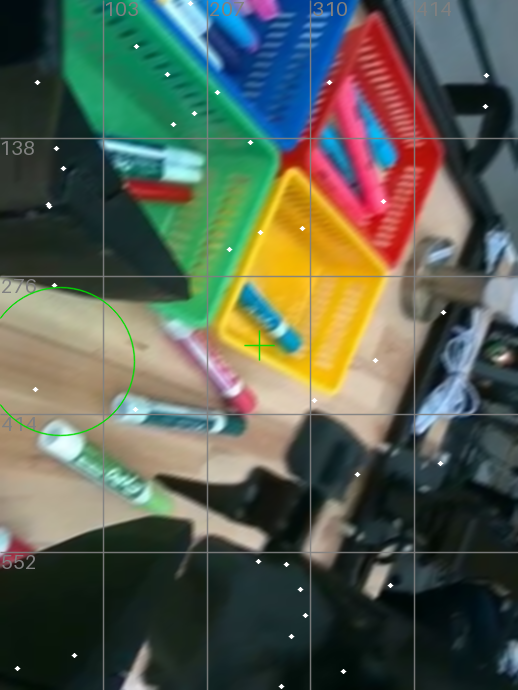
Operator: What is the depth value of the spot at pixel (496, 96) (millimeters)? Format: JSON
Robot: {"result_mm": 571}
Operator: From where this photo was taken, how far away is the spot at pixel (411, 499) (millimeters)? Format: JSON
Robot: {"result_mm": 612}
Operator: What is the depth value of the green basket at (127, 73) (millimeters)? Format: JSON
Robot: {"result_mm": 276}
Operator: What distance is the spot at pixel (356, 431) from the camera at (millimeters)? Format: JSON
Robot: {"result_mm": 591}
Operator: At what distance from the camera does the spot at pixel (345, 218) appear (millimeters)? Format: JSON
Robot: {"result_mm": 360}
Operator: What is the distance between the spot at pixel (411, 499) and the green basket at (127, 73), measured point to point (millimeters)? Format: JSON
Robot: {"result_mm": 527}
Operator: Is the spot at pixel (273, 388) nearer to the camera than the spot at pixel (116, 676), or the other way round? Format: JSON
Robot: {"result": "spot at pixel (116, 676)"}
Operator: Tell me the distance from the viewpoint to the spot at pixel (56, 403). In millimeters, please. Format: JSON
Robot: {"result_mm": 311}
